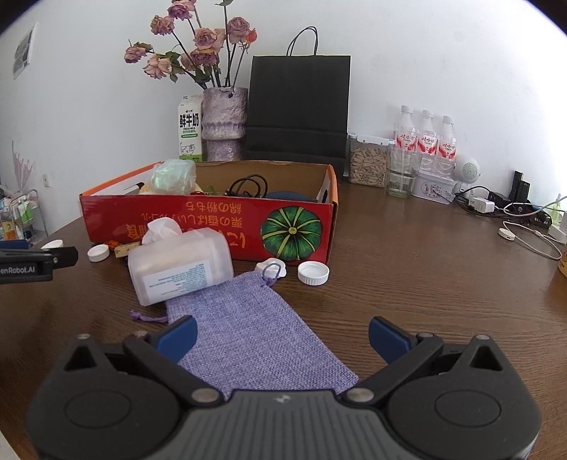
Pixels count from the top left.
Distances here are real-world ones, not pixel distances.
**From the point at 336,381, how far is the point at 117,318?**
Approximately 181 millimetres

**How much more distant from the viewpoint is the point at 251,122 than the point at 117,318?**
Approximately 418 millimetres

**Give me the range from the camera to the point at 397,45.**
Approximately 497 millimetres

**At what distance from the camera does the point at 336,381 appear?**
Approximately 148 millimetres

